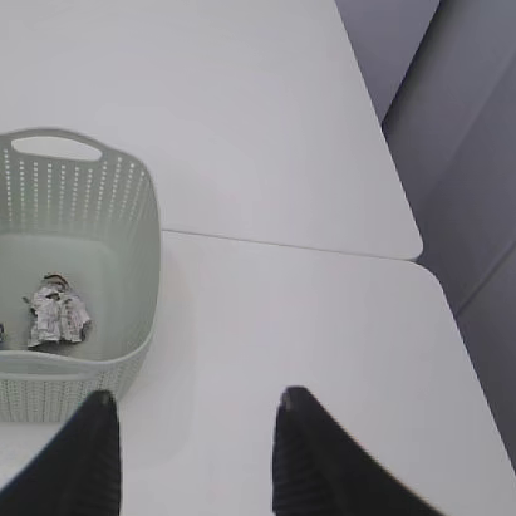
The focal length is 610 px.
the basket at (23, 376) left or right of hand - left
fingertip plane to the basket at (23, 376) - 20.5 cm
